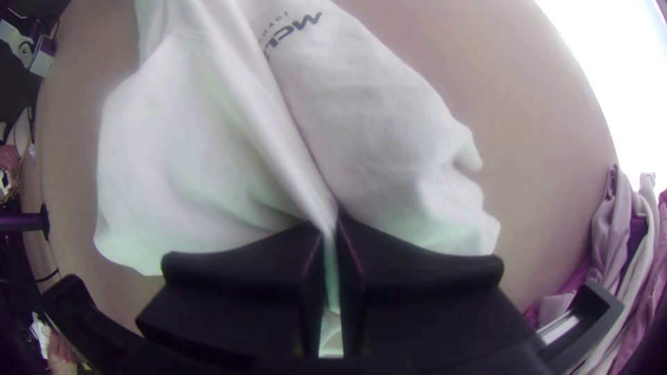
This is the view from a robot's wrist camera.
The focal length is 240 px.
Measured from the camera, point (481,169) is 0.14 metres away.
The depth at point (454,49) is 0.14 metres.
In camera coordinates, point (452,53) has a depth of 0.14 metres.
